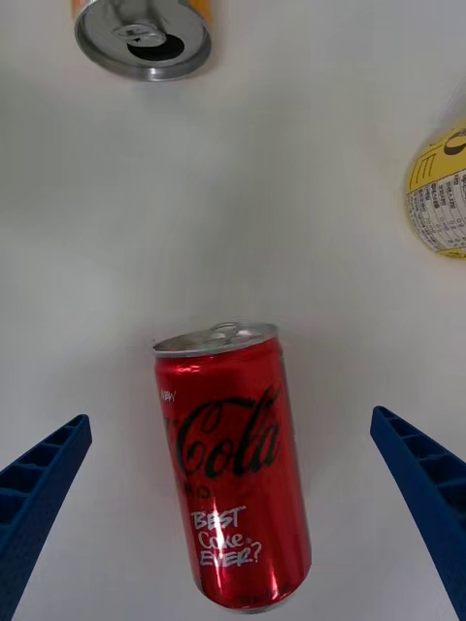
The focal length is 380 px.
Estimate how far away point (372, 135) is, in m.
0.186
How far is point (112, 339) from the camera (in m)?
0.180
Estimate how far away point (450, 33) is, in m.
0.187
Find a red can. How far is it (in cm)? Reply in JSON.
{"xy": [225, 408], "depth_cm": 13.3}
